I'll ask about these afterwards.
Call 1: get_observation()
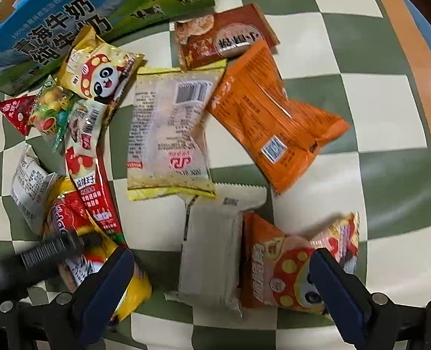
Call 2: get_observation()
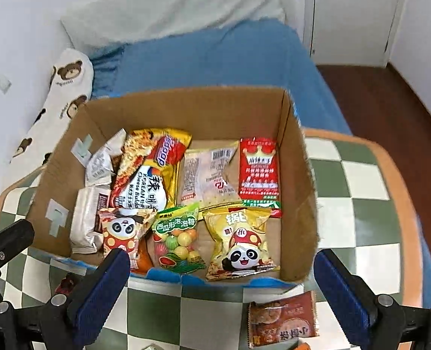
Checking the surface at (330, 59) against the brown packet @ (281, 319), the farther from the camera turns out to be the surface at (330, 59).
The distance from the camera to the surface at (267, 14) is 126.0cm.
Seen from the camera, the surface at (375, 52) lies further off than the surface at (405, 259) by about 127.5cm.
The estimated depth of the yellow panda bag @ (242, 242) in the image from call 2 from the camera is 25.5cm.
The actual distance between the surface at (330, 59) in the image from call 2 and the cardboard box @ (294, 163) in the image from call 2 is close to 193.3cm.
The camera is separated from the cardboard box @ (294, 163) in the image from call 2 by 27.2cm.
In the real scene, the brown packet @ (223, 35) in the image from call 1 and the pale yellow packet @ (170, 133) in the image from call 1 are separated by 10.3cm, point to point.
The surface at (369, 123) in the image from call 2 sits 134.2cm from the camera.
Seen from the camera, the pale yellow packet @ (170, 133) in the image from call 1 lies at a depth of 18.2cm.
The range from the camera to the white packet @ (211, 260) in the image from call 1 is 17.6cm.
